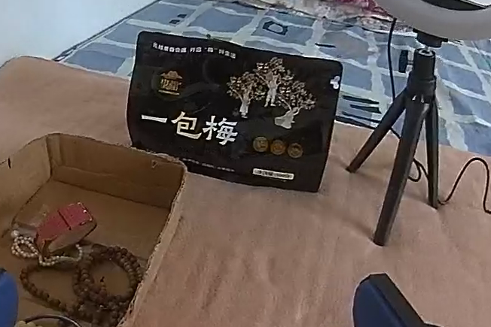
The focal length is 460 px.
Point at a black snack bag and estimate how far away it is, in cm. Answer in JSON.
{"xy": [233, 110], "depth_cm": 52.1}
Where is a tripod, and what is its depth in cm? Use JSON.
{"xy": [423, 76], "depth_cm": 42.7}
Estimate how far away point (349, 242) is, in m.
0.459
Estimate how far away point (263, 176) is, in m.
0.525
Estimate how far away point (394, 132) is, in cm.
66.7
